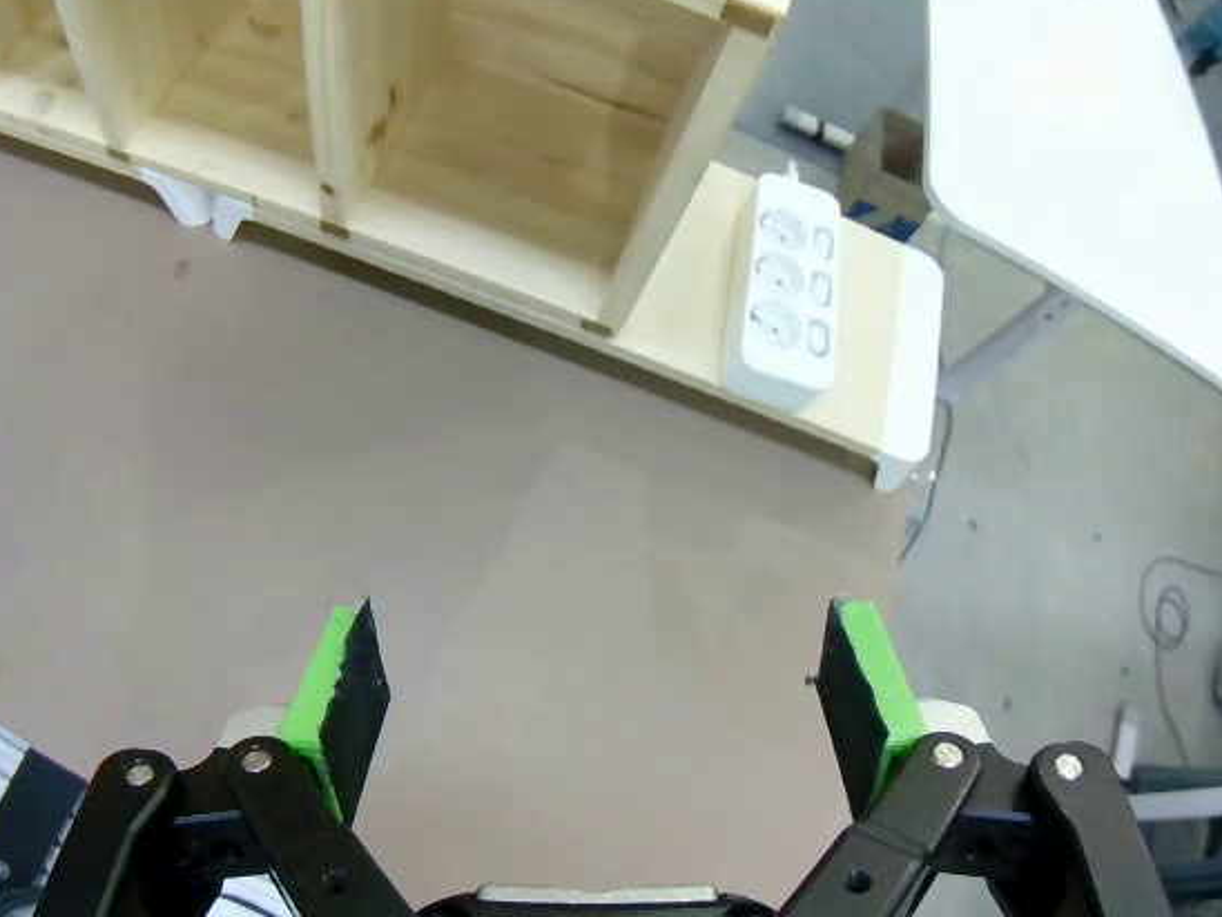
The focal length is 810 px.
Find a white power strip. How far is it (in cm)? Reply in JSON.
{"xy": [779, 338], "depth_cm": 52.4}
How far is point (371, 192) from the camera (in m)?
0.525
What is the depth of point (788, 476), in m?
0.589
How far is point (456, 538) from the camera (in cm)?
52.2
